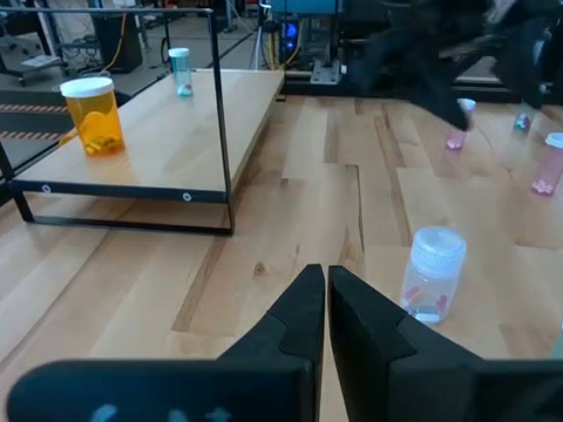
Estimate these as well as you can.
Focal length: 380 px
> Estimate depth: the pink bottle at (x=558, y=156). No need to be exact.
approx. 37 centimetres
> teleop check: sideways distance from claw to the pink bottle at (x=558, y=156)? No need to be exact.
right by 25 centimetres
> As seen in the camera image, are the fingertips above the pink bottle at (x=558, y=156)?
no
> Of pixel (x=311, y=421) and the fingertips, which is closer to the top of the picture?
the fingertips
